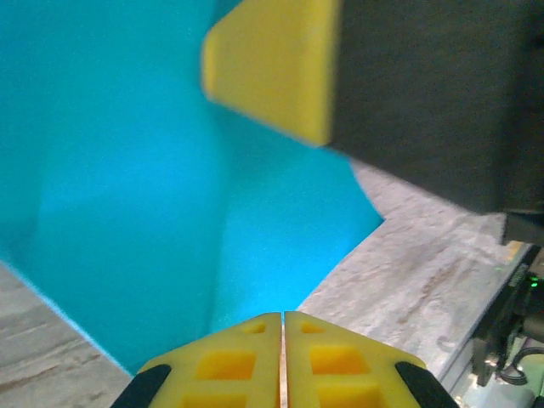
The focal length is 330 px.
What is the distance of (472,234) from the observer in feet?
0.78

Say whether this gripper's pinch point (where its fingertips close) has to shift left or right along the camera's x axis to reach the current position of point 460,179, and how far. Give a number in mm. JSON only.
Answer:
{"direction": "right", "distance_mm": 32}

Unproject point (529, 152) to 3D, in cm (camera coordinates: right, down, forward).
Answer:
(4.8, -1.0, 6.3)

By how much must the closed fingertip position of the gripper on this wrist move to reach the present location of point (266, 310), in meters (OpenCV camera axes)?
(-0.005, 0.002, 0.023)

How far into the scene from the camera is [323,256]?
0.13 meters

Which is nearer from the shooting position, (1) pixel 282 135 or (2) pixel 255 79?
(2) pixel 255 79

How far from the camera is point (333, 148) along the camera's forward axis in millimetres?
61

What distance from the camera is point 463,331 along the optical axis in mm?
270

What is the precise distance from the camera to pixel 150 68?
7.6 centimetres

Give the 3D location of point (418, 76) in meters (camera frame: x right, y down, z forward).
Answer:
(0.024, -0.022, 0.056)

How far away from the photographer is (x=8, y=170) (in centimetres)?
6.3

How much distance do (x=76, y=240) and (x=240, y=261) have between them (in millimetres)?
46

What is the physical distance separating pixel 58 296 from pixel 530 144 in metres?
0.10

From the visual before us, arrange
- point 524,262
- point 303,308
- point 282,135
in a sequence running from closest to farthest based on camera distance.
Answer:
point 282,135, point 303,308, point 524,262

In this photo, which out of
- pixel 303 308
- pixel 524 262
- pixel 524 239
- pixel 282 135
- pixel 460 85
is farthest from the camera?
pixel 524 262

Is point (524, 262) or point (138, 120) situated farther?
point (524, 262)

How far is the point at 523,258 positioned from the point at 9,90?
17.47 inches

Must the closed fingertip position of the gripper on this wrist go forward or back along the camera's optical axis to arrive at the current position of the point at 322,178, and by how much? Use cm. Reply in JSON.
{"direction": "forward", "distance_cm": 2.9}

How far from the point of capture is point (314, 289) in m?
0.13

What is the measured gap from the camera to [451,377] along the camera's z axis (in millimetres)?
272

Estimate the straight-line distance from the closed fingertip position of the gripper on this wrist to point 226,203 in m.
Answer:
0.04

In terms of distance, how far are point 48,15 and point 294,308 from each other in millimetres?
110

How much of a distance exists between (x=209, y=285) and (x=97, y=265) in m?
0.03

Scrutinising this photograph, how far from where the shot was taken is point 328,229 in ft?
0.43

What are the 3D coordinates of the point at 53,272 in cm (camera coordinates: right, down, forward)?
(-4.8, 1.5, 7.1)
